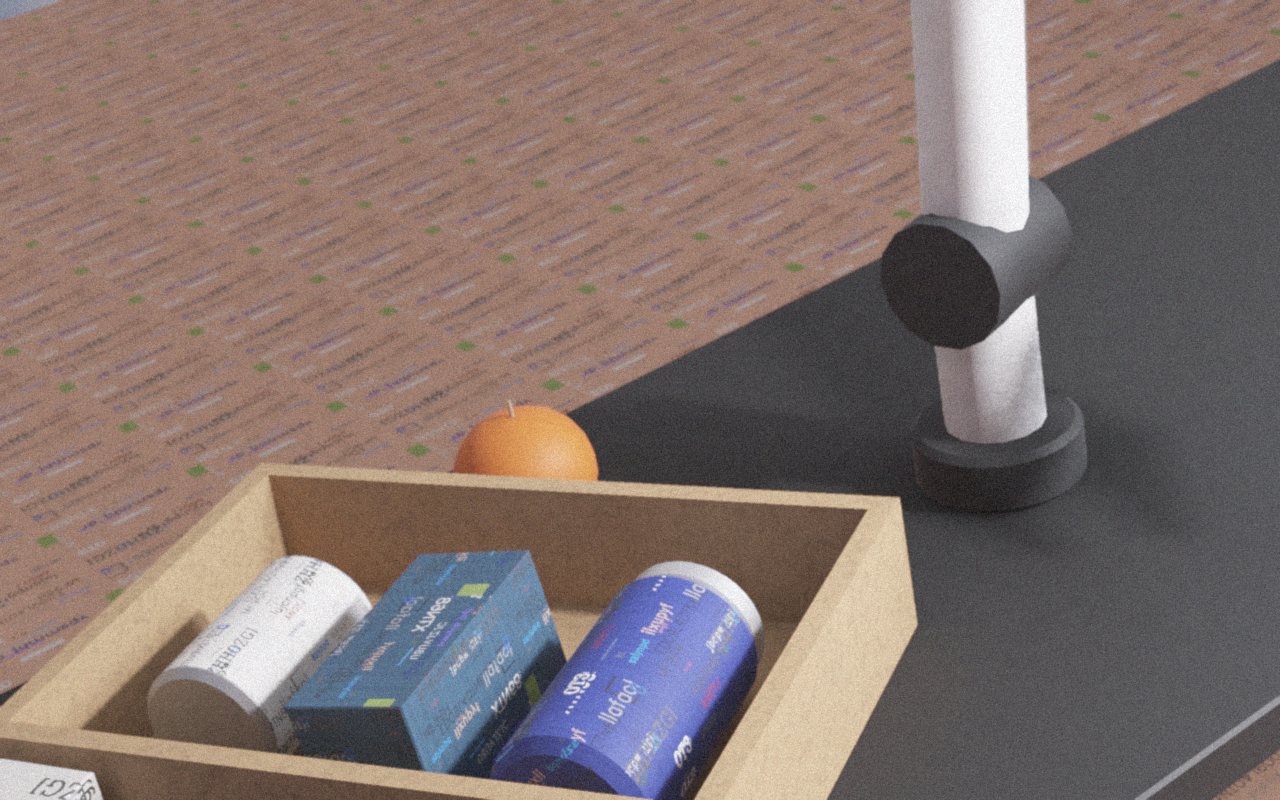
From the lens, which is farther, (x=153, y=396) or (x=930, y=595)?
(x=153, y=396)

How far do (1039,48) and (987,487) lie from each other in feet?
9.415

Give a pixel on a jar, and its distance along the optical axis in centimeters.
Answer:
(643, 690), 96.2 centimeters

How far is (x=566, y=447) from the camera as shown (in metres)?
1.219

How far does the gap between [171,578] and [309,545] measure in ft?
0.355

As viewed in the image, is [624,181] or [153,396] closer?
[153,396]

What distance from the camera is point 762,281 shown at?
3.211 m

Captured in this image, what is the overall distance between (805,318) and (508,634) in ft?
1.587

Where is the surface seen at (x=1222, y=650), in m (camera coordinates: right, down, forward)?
(0.280, 0.120, 1.043)

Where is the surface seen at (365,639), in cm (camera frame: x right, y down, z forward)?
(-13.0, 11.3, 102.8)

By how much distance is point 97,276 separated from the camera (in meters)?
3.724

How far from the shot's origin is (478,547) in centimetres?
118.5

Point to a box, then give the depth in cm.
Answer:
[435, 669], 98.6 cm

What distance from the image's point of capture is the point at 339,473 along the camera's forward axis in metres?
1.208

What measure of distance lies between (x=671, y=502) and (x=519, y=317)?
7.048 feet

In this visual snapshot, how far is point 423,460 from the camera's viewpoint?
9.459 feet

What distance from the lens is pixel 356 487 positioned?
1200 millimetres

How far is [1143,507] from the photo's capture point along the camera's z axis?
117.2 cm

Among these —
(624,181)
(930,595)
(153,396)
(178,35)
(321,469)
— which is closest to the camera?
(930,595)
